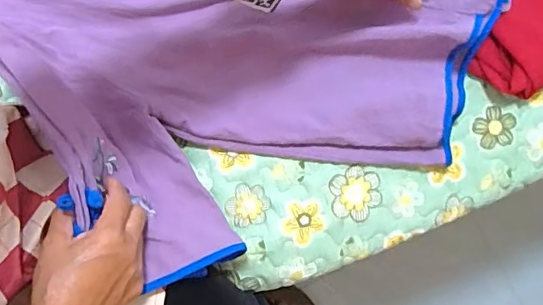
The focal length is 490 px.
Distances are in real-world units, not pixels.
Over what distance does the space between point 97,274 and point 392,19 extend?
1.239ft

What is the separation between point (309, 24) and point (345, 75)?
0.07m

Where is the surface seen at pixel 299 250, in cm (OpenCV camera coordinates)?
(2.6, 9.6, 51.5)

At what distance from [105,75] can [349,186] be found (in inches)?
10.98

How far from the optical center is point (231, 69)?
1.683 ft

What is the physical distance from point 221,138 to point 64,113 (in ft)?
0.51

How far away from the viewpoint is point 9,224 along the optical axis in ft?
1.29

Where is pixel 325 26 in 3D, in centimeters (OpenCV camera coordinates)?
(5.6, -13.4, 51.6)

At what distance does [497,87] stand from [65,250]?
17.46 inches

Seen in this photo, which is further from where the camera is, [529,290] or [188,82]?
[529,290]

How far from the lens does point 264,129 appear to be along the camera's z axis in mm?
505

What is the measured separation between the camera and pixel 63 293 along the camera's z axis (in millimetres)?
353

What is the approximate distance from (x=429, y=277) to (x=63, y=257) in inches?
32.06

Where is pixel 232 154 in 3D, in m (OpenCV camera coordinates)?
(-0.042, 0.001, 0.519)

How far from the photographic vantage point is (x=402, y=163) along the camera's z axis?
1.719ft

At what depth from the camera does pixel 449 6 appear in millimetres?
513

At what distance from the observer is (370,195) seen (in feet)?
1.73

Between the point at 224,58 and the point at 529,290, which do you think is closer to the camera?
the point at 224,58

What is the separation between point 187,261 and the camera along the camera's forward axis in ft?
1.42

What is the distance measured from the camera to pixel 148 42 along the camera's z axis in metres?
0.52
